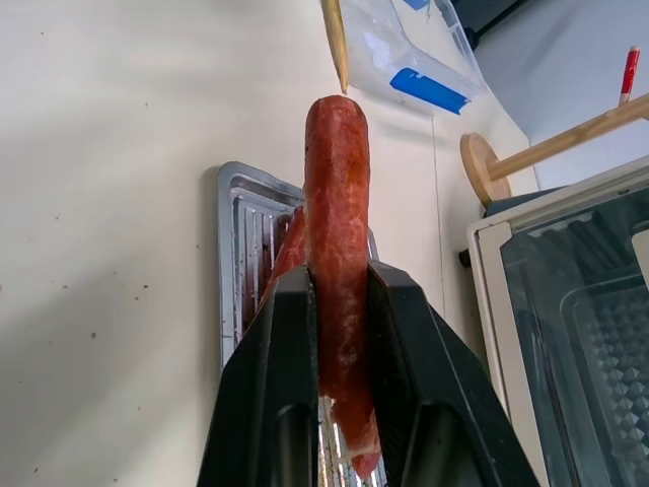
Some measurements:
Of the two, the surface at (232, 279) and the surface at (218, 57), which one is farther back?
The surface at (218, 57) is more distant.

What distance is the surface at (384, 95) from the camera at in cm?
Approximately 39.1 centimeters.

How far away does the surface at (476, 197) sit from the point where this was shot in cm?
Approximately 50.6 centimeters.

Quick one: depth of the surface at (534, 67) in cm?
About 91.2 centimeters from the camera.

